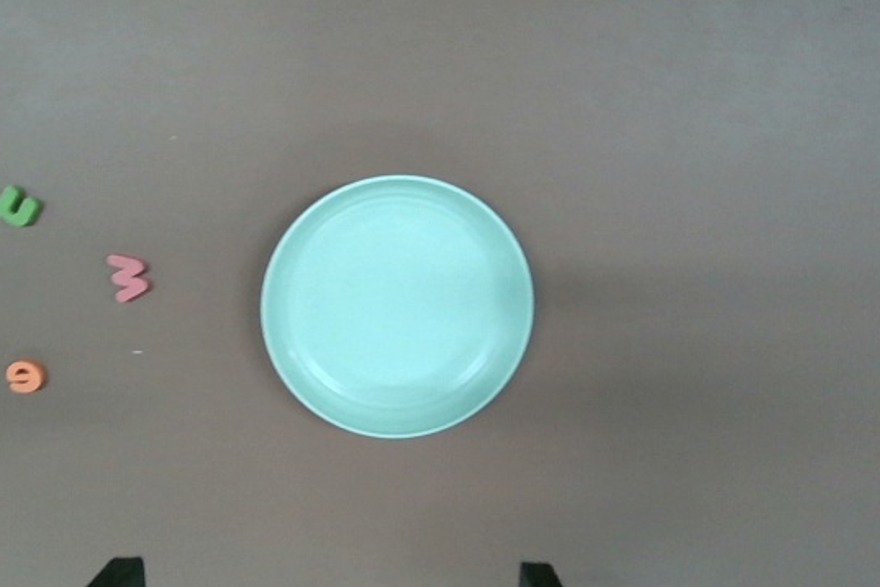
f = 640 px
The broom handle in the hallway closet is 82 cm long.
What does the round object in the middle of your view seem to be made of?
It seems to be made of smooth plastic or glazed ceramic.
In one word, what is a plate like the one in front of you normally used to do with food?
Serve
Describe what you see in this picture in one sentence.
A round turquoise plate sits on a plain grey-brown surface, with small green, pink and orange character-shaped pieces to its left and two dark gripper tips at the bottom edge.
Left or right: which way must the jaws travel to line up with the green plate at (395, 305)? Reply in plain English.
The side of the gripper that the green plate at (395, 305) is on is the right.
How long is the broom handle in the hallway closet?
The broom handle is 82 cm long.
